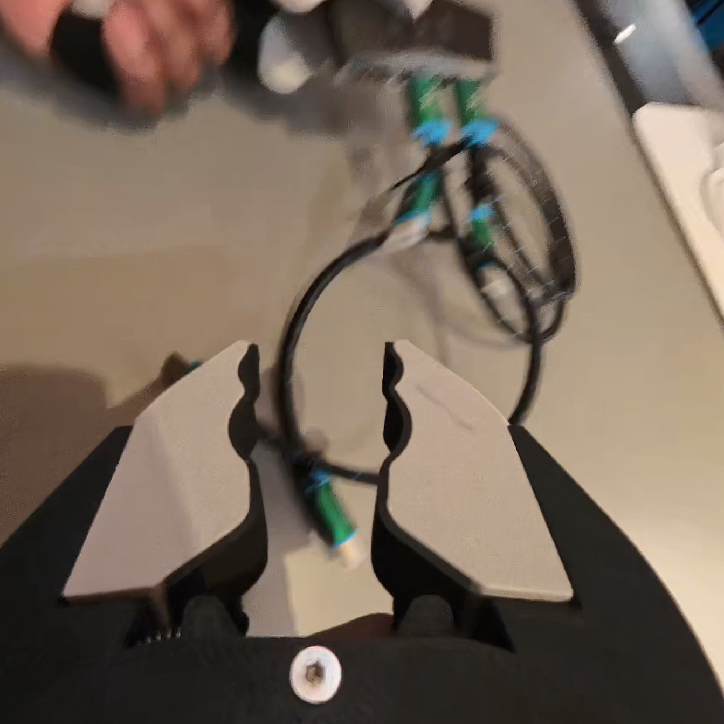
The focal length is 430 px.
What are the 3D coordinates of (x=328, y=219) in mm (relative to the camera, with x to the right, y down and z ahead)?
(-21, -81, 249)

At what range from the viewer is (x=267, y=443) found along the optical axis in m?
0.20

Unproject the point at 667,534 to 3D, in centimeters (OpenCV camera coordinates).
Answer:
(18.8, 10.8, 28.6)

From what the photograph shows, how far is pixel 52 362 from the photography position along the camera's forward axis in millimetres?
168

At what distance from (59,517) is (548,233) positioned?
33.0cm

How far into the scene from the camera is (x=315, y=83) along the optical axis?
0.902 feet

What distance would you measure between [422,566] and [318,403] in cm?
14.9

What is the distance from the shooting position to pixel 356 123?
279 mm

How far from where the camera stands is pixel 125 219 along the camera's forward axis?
0.654 ft

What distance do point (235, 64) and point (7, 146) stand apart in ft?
0.44

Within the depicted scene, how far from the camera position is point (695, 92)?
485 mm

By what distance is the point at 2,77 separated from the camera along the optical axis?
0.19 meters

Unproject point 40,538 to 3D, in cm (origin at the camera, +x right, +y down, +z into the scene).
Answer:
(-5.2, 2.8, 6.4)

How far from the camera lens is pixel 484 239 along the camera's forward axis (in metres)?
0.22

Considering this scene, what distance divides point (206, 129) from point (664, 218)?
370mm

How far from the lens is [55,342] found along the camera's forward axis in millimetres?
171
